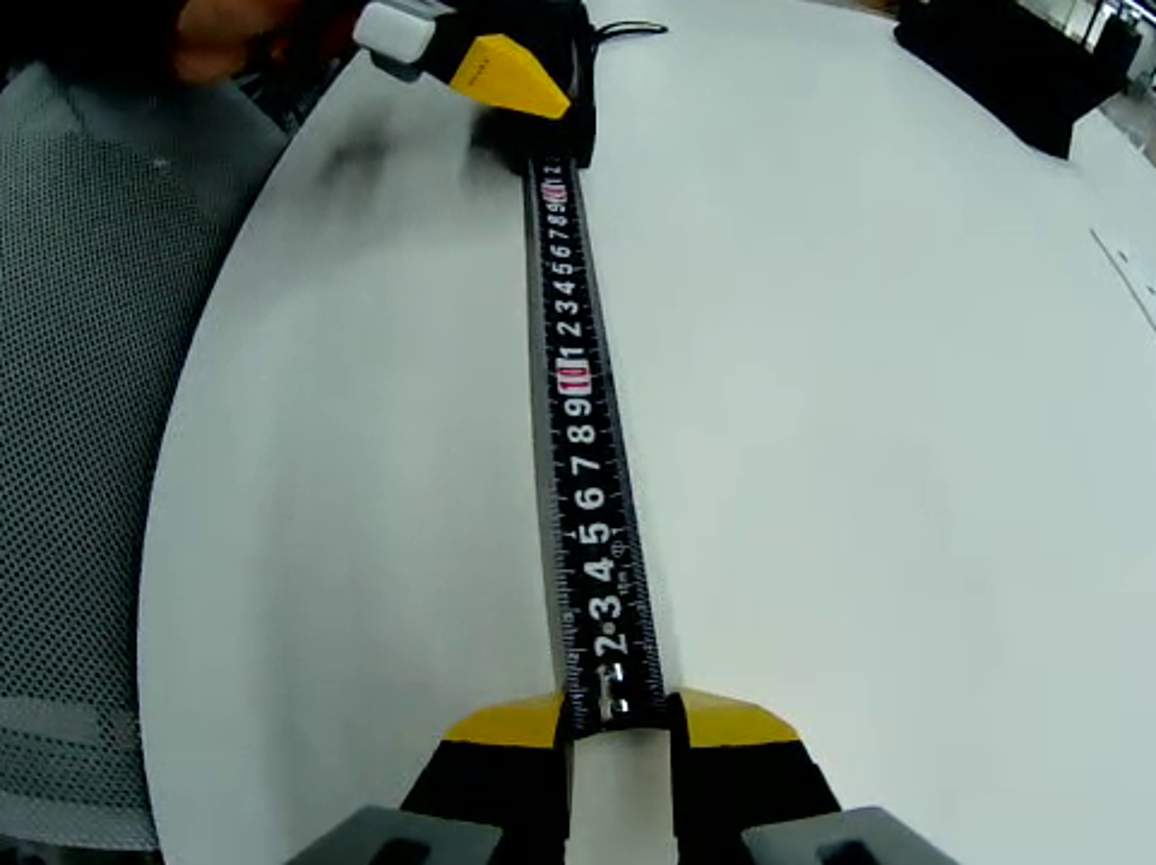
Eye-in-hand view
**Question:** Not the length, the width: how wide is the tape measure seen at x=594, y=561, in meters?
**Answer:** About 0.025 m

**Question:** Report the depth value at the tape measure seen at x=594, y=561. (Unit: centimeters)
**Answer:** About 12.7 cm

